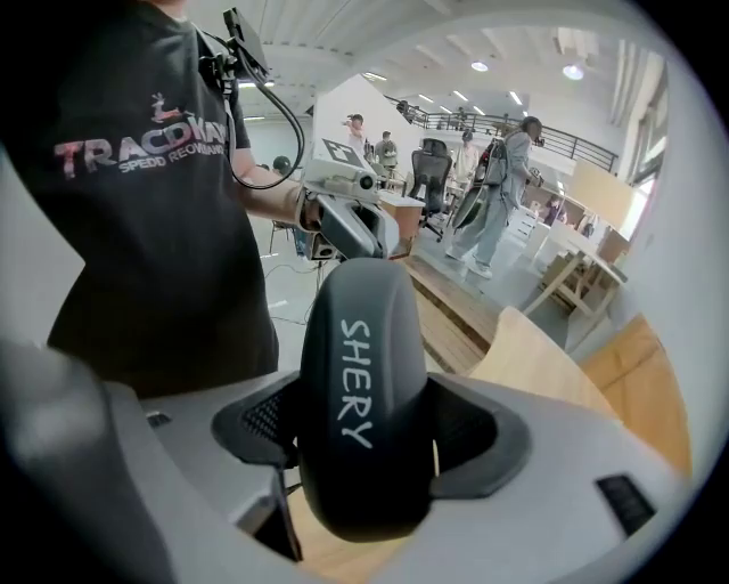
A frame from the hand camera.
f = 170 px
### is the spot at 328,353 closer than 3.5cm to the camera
no

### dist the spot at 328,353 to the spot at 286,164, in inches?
74.6

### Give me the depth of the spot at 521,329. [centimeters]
46.7

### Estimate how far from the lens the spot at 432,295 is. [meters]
1.403

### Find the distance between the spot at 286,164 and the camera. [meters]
1.345

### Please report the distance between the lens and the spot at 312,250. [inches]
8.5

